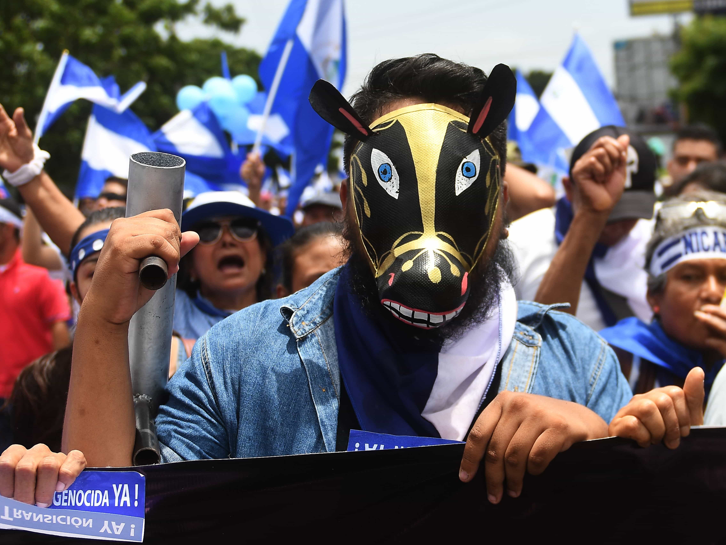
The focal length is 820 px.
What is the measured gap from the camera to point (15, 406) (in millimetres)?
2695

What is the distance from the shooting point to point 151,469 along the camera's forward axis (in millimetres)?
1427

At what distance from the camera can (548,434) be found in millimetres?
1426

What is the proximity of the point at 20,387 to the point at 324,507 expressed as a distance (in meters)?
1.62

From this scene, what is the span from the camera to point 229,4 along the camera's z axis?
24.7 meters

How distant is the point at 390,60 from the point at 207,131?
4256 millimetres

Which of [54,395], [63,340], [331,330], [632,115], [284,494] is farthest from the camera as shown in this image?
[632,115]

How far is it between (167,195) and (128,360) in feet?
1.05

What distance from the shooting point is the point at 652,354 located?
2772 millimetres

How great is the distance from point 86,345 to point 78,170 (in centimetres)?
1679

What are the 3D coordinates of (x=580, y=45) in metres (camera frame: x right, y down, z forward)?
(1.44, -1.50, 5.39)

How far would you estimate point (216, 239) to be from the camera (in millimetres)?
3514

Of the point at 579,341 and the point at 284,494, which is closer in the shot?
the point at 284,494

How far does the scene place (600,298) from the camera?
3.45 meters

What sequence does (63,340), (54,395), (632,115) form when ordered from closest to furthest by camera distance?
(54,395) < (63,340) < (632,115)

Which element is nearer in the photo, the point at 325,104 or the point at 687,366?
the point at 325,104

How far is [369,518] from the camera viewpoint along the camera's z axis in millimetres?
1510

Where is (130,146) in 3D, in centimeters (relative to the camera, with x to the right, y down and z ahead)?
(-159, -87, 564)

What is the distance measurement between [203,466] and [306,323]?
0.43 meters

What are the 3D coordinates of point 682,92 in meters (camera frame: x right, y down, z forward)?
(15.18, -8.57, 38.69)

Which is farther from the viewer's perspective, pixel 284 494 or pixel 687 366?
pixel 687 366

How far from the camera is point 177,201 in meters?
1.53

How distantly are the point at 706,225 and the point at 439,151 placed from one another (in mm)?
1597
